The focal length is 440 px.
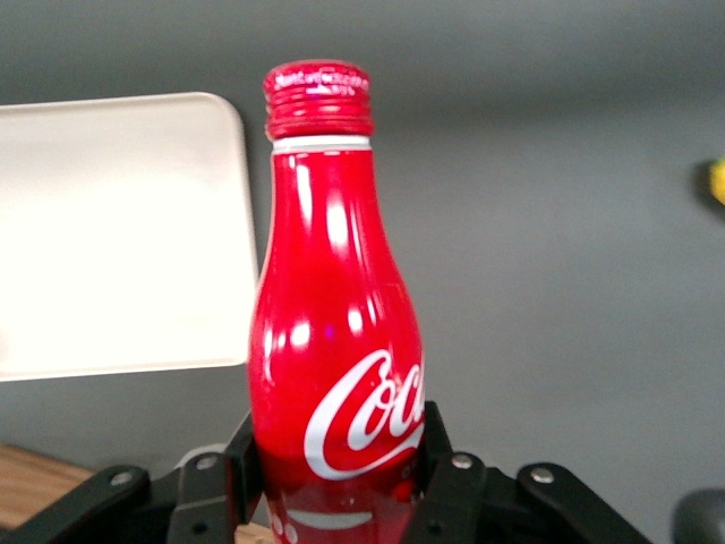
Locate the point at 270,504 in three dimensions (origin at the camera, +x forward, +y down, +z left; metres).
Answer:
(0.127, 0.068, 0.028)

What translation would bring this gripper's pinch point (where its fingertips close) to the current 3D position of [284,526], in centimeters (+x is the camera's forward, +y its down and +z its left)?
(-3.1, 1.9, 1.4)

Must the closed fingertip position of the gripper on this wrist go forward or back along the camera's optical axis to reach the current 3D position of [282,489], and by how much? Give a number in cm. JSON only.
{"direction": "back", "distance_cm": 3.5}

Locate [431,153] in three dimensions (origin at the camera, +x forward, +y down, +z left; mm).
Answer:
(422, -115, -61)

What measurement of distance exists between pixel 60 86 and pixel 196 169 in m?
0.148

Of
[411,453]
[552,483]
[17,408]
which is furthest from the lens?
[17,408]

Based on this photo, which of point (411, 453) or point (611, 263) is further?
point (611, 263)

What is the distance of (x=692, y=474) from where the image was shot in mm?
468

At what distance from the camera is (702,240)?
17.15 inches

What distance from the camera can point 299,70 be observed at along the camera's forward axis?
10.7 cm

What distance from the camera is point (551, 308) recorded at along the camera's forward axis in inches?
17.56

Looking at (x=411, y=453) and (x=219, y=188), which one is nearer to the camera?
(x=411, y=453)

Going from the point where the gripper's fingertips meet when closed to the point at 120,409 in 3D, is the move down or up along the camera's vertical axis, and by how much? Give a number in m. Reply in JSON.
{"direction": "down", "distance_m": 0.090}

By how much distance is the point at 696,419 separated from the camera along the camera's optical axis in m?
0.461

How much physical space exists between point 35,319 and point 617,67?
62.8 centimetres

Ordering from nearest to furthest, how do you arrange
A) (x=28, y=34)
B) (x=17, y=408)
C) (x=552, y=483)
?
(x=552, y=483) < (x=28, y=34) < (x=17, y=408)

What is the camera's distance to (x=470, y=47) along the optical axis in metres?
0.410

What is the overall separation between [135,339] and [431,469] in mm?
418

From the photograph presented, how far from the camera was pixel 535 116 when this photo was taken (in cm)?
41.9

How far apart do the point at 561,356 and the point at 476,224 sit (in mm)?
165

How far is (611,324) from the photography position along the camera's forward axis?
0.447 meters

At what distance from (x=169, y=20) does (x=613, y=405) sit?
1.921 feet

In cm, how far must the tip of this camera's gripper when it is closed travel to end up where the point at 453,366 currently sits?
31.8

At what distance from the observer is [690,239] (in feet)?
1.429

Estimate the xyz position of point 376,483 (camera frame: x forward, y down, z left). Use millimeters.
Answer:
(118, 57, -2)

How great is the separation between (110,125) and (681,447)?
672 mm
